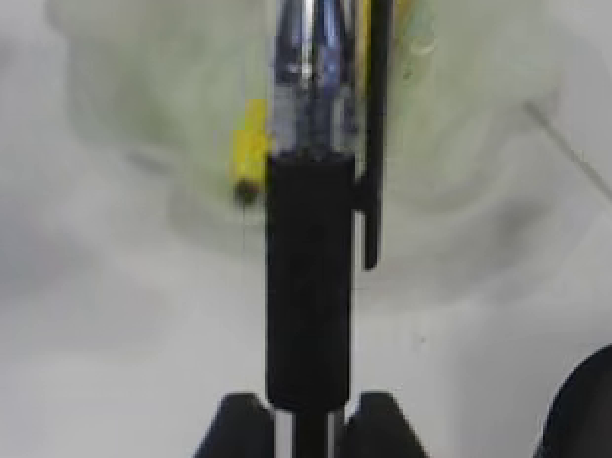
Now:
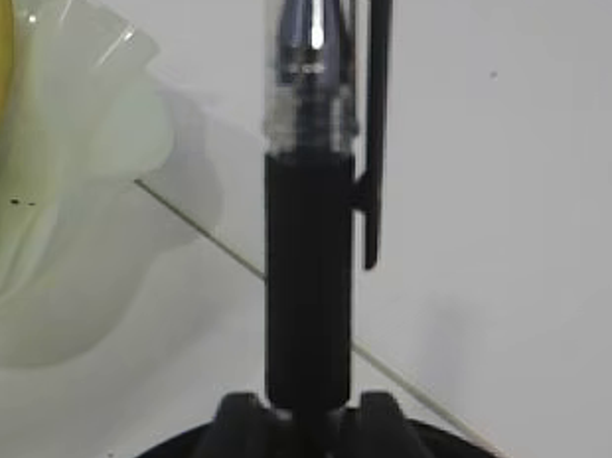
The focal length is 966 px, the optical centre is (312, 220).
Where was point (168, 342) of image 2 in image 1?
[525, 212]
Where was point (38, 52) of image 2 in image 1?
out of view
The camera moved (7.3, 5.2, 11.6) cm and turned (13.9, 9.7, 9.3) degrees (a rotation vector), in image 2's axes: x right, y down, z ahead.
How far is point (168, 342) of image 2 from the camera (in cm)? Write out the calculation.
Match in image 1: (525, 212)
Lens distortion: small
Corrected for the turn = (525, 212) rotated by (-13.9, -9.7, -9.3) degrees = (376, 426)
Shift in x = 376 - 168 = 208 px
Pixels from centre = 376 - 312 = 64 px
Depth = (focal length · move right - pixels from centre · move ahead) / shift = (966 · 7.3 - 64 · 11.6) / 208 = (7051.8 - 742.4) / 208 = 6309.4 / 208 = 30.3 cm
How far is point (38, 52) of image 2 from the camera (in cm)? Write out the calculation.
Match in image 1: out of view, so can't triangulate
Estimated depth ≈ 36.6 cm
